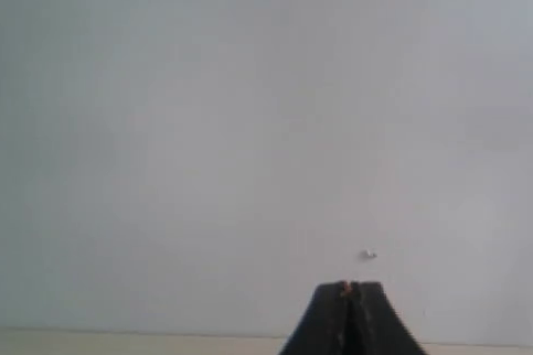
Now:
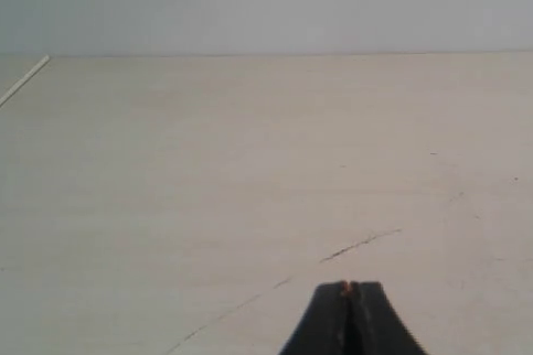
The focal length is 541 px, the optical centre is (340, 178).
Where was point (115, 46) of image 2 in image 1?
[5, 331]
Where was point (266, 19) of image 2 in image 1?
[168, 309]
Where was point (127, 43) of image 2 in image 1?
[19, 328]
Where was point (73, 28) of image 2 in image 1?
out of view
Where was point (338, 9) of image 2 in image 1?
[239, 303]
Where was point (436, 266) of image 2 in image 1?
out of view
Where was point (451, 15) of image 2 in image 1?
hidden
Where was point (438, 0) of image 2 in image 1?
hidden
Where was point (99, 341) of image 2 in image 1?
out of view
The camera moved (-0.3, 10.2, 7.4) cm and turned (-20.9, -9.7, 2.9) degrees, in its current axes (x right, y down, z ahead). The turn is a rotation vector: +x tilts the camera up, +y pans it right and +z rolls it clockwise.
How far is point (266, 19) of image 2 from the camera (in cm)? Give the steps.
Same point in image 1: (168, 309)
Lens distortion: small
Corrected for the turn = (168, 309) rotated by (20.9, 9.7, -2.9) degrees = (270, 113)
Parallax in y = 113 - 19 = 94 px
Pixels from centre = 113 - 178 = -65 px
Depth = (focal length * move down - pixels from centre * move ahead) / parallax = (541 * 10.2 - (-65) * 7.4) / 94 = (5518.2 - (-481)) / 94 = 5999.2 / 94 = 63.8 cm
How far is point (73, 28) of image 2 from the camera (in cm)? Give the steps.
Same point in image 1: out of view, so can't triangulate
Estimated depth: about 65.4 cm
